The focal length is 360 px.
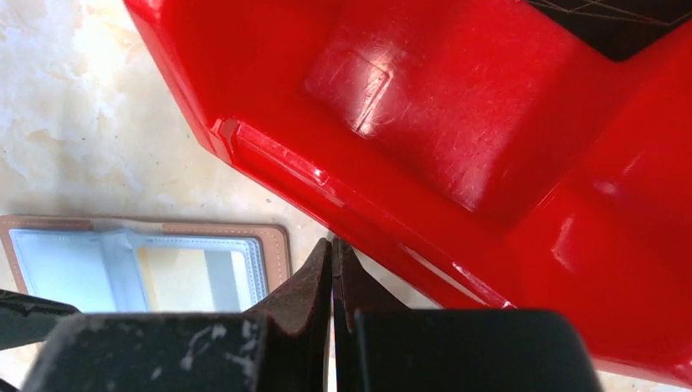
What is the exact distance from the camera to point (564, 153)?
121mm

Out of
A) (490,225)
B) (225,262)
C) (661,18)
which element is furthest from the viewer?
(225,262)

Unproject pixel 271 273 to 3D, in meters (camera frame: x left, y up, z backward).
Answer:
(0.033, -0.035, -0.161)

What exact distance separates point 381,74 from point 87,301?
179 millimetres

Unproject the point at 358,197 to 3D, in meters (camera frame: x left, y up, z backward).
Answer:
(-0.003, 0.000, -0.099)

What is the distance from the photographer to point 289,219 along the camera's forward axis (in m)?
0.154

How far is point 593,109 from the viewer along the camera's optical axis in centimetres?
11.5

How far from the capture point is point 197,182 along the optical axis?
0.158m

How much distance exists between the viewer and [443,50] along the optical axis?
121 mm

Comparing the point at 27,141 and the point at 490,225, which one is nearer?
the point at 490,225

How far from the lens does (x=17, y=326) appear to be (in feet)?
0.438

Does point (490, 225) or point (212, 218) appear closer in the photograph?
point (490, 225)

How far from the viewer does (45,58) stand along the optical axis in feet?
0.514

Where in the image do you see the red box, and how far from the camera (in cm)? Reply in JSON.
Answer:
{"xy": [491, 119], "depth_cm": 12.3}

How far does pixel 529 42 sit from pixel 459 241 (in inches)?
2.66

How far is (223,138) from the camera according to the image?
0.098m

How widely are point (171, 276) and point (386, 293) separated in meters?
0.117

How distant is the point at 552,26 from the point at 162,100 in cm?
14.7
